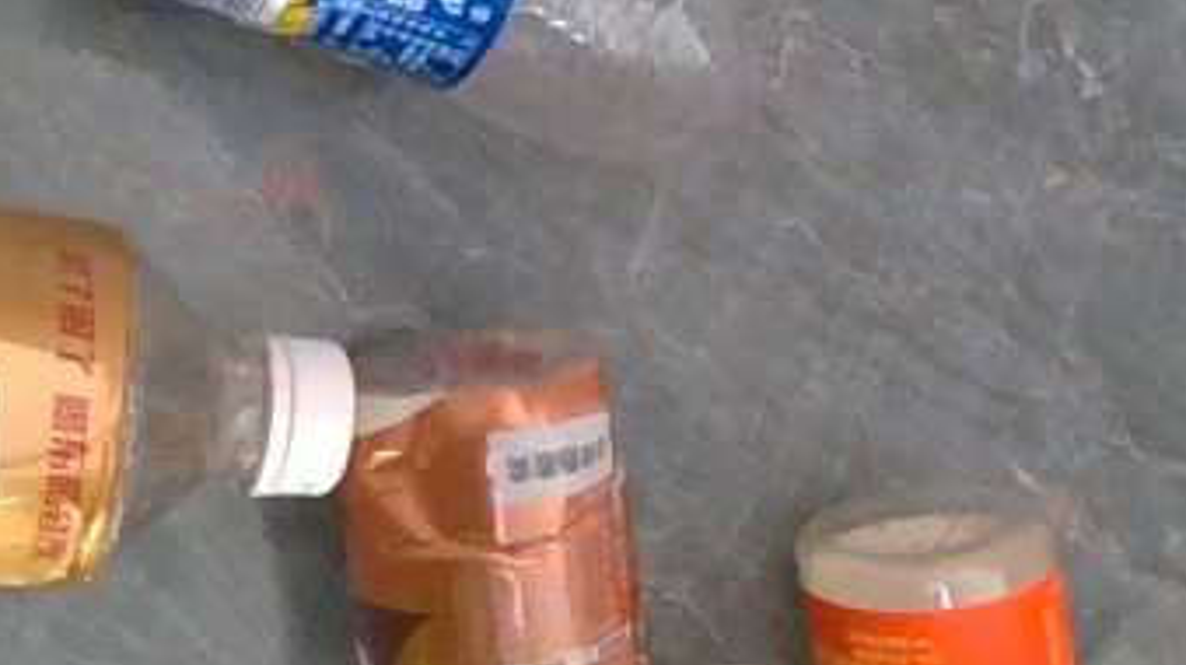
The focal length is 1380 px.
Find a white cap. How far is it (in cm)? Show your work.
Position in the image: (313, 376)
Edge pixels: (300, 496), (314, 342)
Apparent size = √((314 - 300)² + (496 - 342)²) = 155 px
Actual size ≈ 2.8 cm
Depth = focal length · actual size / apparent size = 1380 · 2.8 / 155 = 24.9 cm
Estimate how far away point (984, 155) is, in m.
0.39
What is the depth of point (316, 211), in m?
0.30
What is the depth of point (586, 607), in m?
0.26
